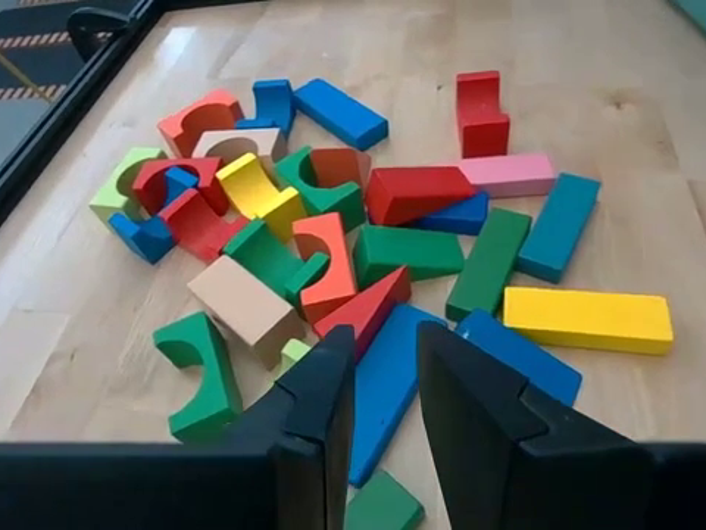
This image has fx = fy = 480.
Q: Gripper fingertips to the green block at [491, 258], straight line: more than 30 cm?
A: No
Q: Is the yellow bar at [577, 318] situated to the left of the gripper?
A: No
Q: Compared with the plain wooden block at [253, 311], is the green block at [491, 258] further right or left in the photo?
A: right
